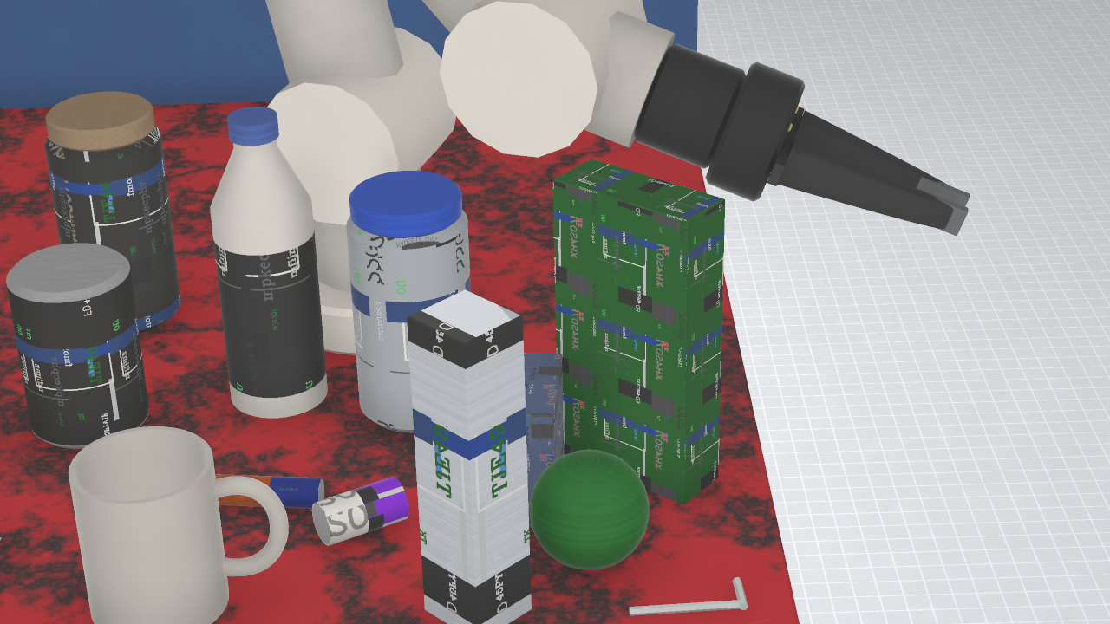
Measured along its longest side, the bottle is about 200 mm.
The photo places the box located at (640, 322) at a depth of 1133 mm.
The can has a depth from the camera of 1198 mm.
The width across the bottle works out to 61 mm.
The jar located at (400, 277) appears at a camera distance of 1187 mm.
